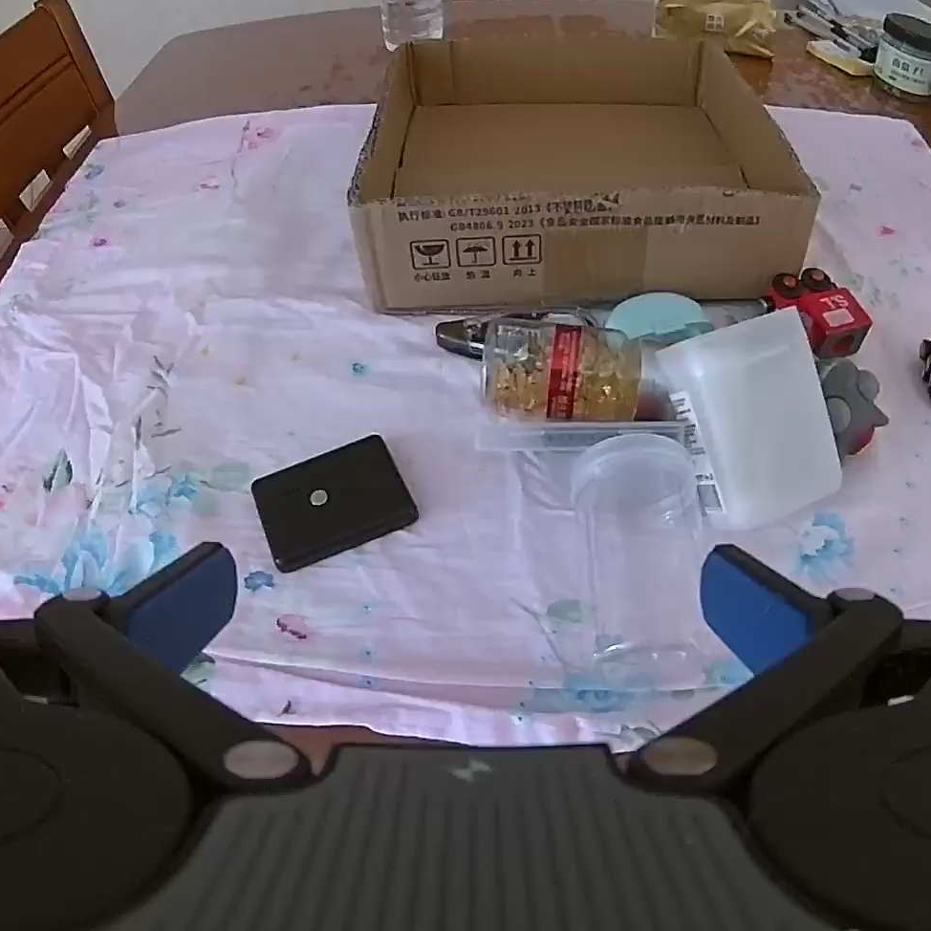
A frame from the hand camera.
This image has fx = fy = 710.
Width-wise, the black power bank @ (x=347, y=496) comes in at 66 millimeters.
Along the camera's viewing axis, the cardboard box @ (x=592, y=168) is 471 millimeters out.
